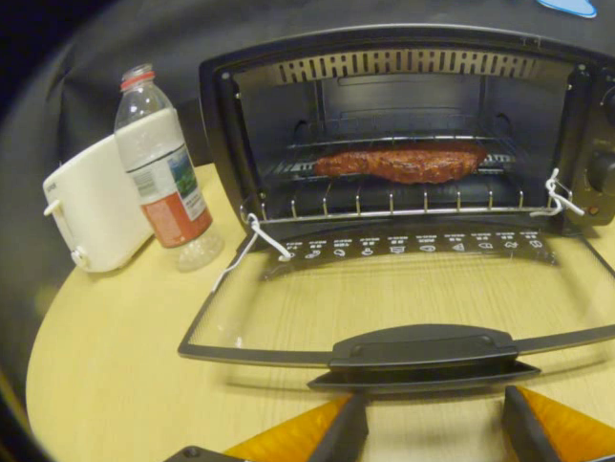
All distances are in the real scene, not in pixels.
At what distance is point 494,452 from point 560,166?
23.8 centimetres

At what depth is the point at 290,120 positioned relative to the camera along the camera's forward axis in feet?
1.139

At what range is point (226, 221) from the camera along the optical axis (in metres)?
0.391

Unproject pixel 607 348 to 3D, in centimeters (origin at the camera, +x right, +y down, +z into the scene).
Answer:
(18.7, 8.6, 11.1)

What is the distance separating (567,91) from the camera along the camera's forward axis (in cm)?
14.5

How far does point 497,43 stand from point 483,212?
15.3 cm

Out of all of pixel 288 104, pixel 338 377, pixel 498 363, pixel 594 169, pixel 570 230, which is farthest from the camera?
pixel 288 104

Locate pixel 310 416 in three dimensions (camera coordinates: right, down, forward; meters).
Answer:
(-0.006, 0.093, 0.117)

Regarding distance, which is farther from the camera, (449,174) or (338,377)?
(449,174)

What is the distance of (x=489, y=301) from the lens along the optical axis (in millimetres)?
179

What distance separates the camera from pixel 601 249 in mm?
184

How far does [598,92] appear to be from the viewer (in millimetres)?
124

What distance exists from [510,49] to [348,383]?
0.821 ft

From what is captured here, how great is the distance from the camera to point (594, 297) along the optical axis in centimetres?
14.6

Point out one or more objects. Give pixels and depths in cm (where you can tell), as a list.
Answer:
- counter (129, 363)
- oven door handle (424, 349): 12.0 cm

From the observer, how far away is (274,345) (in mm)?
201

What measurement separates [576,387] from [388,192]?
219 mm

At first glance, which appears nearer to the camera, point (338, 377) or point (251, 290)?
point (338, 377)
